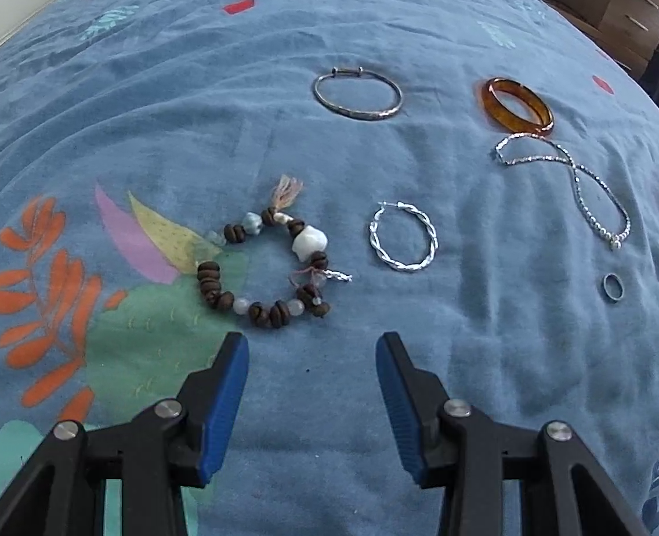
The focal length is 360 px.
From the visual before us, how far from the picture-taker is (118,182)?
7.25 inches

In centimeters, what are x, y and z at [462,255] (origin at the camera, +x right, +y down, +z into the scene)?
(7.5, -0.6, 19.0)

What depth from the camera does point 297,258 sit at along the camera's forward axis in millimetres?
176

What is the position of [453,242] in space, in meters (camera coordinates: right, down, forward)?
(0.071, -0.014, 0.193)

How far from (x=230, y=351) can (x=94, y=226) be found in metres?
0.131

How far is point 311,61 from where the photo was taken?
264mm

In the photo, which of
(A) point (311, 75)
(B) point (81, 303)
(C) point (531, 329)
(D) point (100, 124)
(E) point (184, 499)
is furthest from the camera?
(A) point (311, 75)

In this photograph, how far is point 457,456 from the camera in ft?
0.226

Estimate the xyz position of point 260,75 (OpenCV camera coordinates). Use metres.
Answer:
(-0.053, -0.149, 0.245)

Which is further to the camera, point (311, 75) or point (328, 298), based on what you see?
point (311, 75)

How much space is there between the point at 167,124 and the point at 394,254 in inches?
6.60

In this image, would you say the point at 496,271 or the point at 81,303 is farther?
the point at 496,271

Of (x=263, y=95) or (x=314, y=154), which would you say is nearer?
(x=314, y=154)

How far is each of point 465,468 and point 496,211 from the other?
0.180m

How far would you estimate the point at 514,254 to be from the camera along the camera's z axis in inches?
7.61

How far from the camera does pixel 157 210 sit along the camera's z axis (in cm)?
18.0

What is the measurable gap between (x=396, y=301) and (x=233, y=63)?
0.227 m

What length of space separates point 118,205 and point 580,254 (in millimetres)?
293

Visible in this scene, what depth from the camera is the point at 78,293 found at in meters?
0.153

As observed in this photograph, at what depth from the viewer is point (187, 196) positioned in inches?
7.31

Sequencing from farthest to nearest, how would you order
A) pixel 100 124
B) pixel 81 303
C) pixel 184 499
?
pixel 100 124 → pixel 81 303 → pixel 184 499

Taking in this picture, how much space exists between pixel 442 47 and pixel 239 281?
0.318 metres

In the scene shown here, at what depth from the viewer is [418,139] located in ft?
0.744
